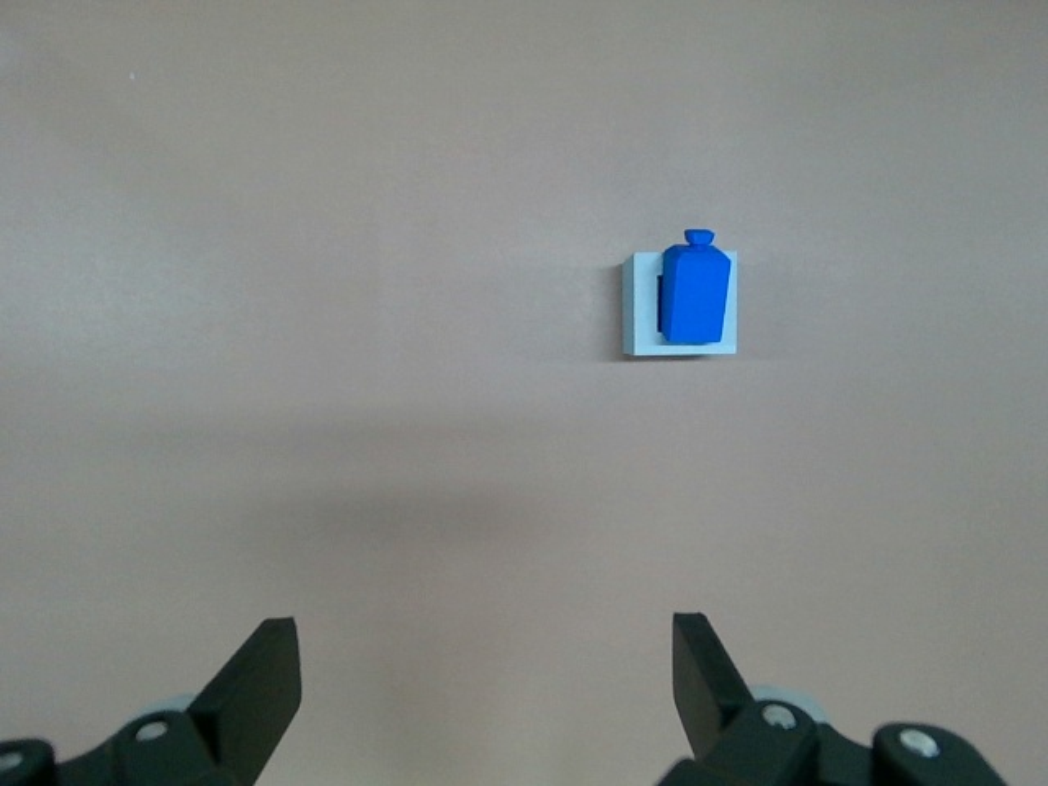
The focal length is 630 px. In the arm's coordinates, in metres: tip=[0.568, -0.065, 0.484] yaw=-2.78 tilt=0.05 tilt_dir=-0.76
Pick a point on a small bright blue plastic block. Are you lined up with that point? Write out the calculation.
Small bright blue plastic block: pixel (696, 269)
Going straight down, the gripper lands at: (534, 405)
Offset right in the image ≈ 0.136 m
Offset up in the image ≈ 0.121 m
Image right, in the arm's axes = (cos(yaw), sin(yaw)) = (cos(-2.78), sin(-2.78)) = (-0.935, -0.354)
Image up, in the arm's axes = (-sin(yaw), cos(yaw)) = (0.354, -0.935)
Move = offset right × image right + offset up × image up = 0.136 × (-0.935, -0.354) + 0.121 × (0.354, -0.935) = (-0.084, -0.161) m
Goal = tip + move = (0.568, -0.065) + (-0.084, -0.161) = (0.484, -0.226) m
Distance to move = √((-0.084)² + (-0.161)²) = 0.182 m
Lined up (within 0.02 m)? 0.182 ≥ 0.02, so no
